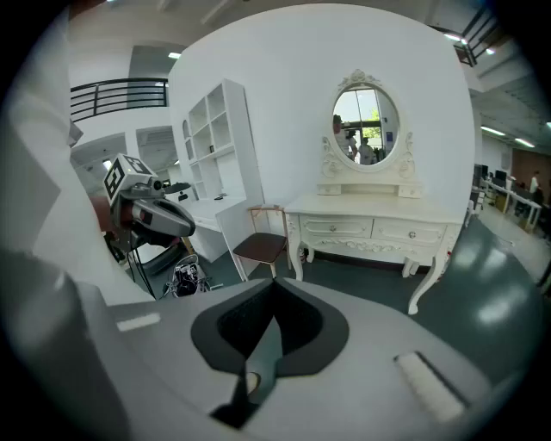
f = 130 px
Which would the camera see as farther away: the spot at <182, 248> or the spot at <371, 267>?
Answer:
the spot at <182, 248>
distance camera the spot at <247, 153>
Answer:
1.218 metres
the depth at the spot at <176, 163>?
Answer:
2.261 metres
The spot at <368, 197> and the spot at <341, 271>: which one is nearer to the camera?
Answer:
the spot at <368, 197>
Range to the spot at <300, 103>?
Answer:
0.854 metres
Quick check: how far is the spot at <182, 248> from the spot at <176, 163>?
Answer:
1.810 metres
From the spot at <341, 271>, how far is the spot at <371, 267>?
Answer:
0.331 metres
